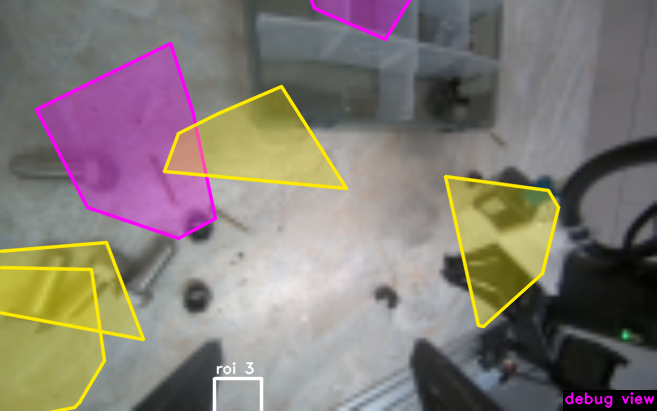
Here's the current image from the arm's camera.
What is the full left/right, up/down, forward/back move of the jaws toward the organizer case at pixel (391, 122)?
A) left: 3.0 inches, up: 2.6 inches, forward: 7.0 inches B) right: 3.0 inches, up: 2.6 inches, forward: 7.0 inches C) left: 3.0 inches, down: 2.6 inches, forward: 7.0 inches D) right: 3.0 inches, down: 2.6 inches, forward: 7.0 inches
B)
